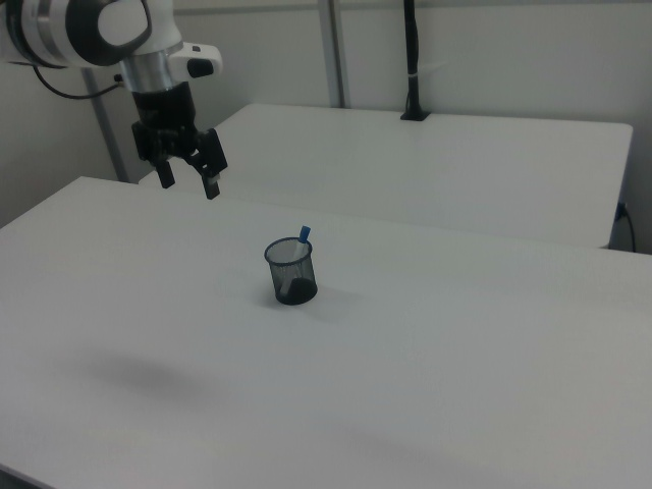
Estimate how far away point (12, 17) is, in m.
0.688
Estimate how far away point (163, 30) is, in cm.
76.2
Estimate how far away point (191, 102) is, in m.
0.835
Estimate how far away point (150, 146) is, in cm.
92.4
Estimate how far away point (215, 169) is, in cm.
84.4
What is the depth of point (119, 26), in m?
0.685
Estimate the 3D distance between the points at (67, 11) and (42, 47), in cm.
6.3
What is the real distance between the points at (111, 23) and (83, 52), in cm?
4.4
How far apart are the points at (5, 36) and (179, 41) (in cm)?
19.9
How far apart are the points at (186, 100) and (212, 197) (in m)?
0.141
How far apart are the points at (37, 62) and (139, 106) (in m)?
0.132
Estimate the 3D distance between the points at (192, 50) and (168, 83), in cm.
5.4
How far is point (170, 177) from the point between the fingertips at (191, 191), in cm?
4.5
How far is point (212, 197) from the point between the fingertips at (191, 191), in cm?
5.0
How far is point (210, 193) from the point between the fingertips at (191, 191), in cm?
5.1
